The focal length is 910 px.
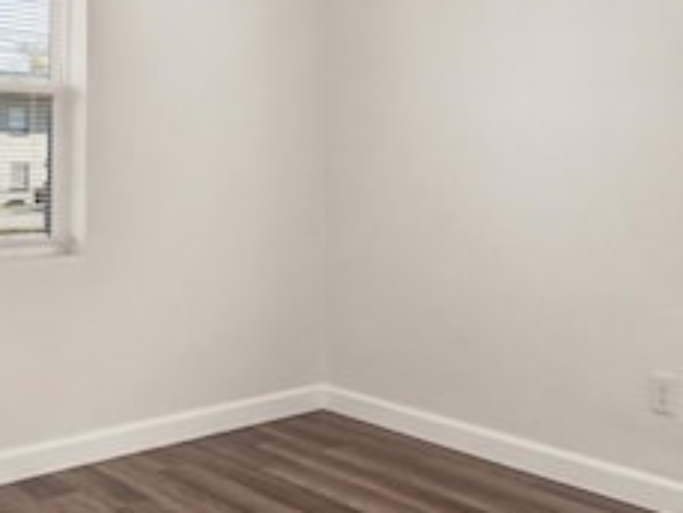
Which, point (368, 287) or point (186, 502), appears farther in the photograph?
point (368, 287)

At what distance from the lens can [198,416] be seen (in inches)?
158

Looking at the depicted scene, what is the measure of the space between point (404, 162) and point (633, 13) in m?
1.24

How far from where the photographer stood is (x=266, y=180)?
4.19m

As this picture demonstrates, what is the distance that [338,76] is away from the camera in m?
4.31

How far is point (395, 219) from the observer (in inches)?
161

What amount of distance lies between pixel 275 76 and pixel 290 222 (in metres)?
0.69

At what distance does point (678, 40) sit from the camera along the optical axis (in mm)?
3023

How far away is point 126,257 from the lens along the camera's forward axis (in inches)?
147

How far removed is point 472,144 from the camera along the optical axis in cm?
372

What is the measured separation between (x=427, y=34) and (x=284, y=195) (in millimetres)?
1016

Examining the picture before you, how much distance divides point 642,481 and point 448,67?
177 centimetres

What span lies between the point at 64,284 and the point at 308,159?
1339mm

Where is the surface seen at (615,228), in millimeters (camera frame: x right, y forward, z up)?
(985, 3261, 112)

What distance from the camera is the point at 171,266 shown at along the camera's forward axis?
388 centimetres

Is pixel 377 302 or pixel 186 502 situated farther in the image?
pixel 377 302

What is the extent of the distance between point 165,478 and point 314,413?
1.06 meters

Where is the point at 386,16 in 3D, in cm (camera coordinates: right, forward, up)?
(20, 404, 110)

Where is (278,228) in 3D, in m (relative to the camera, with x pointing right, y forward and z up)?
(-0.29, 4.26, 0.15)

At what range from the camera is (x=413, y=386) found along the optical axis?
4.07m
